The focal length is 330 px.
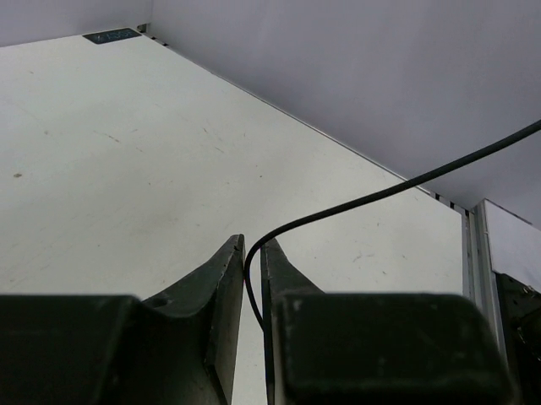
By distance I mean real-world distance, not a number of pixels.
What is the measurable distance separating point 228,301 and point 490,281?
19.24 inches

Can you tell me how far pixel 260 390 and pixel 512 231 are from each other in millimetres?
536

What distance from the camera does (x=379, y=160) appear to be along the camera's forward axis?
0.634 m

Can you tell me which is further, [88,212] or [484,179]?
[484,179]

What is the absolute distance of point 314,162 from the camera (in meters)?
0.516

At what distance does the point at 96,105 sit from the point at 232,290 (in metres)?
0.421

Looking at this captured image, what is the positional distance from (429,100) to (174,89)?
1.376 ft

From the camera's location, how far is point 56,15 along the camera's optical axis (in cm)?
50.4

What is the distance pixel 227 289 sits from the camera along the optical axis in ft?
0.326

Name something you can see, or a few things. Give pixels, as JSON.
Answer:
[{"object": "thin black cord", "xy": [363, 198]}]

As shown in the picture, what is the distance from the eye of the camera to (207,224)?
360mm

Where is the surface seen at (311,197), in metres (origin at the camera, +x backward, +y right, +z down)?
(-0.451, 0.064, -0.011)

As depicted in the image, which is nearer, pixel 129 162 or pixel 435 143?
pixel 129 162

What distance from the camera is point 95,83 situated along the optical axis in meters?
0.471

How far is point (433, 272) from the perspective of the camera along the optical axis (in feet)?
1.404

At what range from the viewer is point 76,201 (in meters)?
0.325

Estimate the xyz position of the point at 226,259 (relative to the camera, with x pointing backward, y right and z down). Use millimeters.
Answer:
(-111, -13, 18)

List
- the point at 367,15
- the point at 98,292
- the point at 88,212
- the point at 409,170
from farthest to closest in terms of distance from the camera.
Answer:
the point at 409,170 > the point at 367,15 > the point at 88,212 > the point at 98,292
